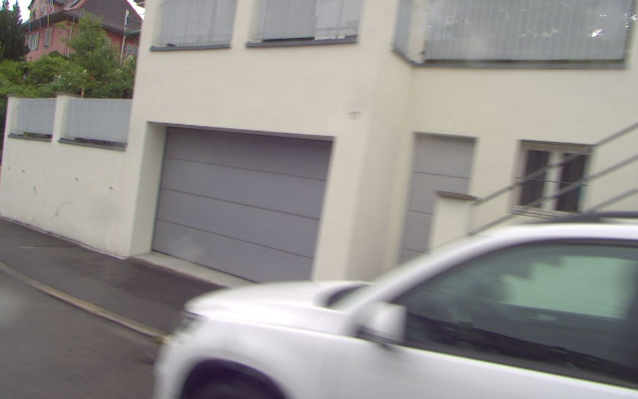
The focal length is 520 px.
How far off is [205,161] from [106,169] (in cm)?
229

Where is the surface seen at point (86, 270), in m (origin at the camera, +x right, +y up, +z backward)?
(-3.57, -1.05, -7.82)

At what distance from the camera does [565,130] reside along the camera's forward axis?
6548 millimetres

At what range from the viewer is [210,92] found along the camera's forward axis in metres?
8.29

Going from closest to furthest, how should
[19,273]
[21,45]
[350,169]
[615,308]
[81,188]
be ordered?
[615,308], [350,169], [19,273], [81,188], [21,45]

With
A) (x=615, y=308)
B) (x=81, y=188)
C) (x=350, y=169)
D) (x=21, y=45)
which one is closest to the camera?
(x=615, y=308)

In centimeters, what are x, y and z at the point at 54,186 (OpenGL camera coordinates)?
(-569, 27, -1100)

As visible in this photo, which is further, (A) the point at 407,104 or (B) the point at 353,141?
(A) the point at 407,104

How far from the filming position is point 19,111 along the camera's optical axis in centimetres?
1282

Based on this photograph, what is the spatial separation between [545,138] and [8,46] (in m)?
40.7

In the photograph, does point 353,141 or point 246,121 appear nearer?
point 353,141

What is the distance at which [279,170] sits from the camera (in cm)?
796

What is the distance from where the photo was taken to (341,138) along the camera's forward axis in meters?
6.81

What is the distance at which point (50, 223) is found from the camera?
11071 millimetres

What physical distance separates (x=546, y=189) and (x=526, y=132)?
0.76m

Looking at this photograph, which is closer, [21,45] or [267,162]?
[267,162]

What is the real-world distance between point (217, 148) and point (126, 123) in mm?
2183

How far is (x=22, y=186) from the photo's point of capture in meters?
12.1

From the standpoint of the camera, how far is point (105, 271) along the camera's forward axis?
316 inches

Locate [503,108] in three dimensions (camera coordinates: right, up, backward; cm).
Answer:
(244, 115, -695)

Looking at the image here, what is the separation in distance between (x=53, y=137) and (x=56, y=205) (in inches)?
55.6

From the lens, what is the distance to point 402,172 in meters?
7.61

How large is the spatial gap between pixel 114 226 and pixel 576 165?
768 cm
